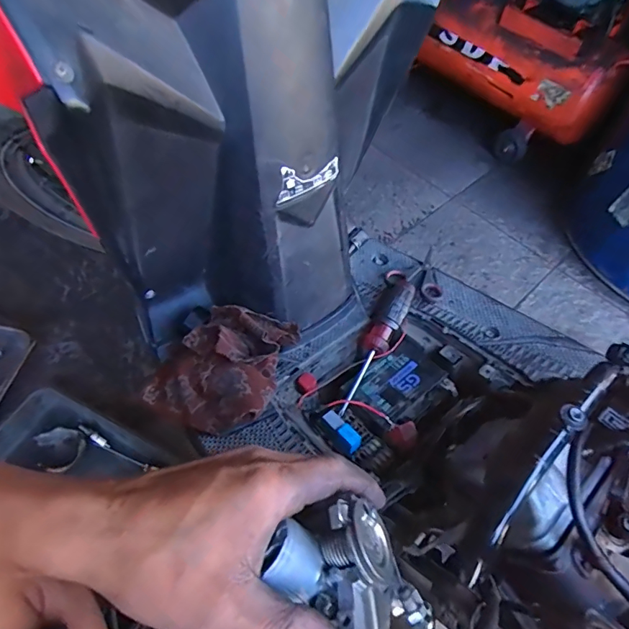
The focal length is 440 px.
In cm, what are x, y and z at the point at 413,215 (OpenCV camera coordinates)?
(24.0, -24.0, 107.1)

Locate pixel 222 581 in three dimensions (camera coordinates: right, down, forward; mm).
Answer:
(-40, 116, 192)

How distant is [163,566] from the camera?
0.192 m

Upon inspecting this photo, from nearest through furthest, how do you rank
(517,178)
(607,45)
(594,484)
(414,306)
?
(594,484)
(414,306)
(607,45)
(517,178)

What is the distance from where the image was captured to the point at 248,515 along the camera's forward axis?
0.206 m

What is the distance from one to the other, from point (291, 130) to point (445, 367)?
0.326 meters

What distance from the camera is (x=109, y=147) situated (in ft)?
1.012

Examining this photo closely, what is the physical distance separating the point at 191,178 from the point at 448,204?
0.852 meters

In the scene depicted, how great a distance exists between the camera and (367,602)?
21.6cm

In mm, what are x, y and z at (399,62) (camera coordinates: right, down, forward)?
(89, -264, 463)

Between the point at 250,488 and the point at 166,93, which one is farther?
the point at 166,93

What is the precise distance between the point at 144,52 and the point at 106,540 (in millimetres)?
297

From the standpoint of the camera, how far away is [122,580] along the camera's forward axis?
19.2 centimetres

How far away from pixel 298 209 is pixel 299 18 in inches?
6.02

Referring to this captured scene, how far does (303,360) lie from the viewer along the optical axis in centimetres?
51.2

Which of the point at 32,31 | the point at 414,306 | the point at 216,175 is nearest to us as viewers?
the point at 32,31

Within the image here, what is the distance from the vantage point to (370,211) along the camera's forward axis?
1.082 meters

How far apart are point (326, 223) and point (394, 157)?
0.809 meters

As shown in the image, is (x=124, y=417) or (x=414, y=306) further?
(x=124, y=417)

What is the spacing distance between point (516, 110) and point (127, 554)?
1.249 m

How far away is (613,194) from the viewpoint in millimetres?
924

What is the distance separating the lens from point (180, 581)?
19.0cm

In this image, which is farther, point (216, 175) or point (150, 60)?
point (216, 175)
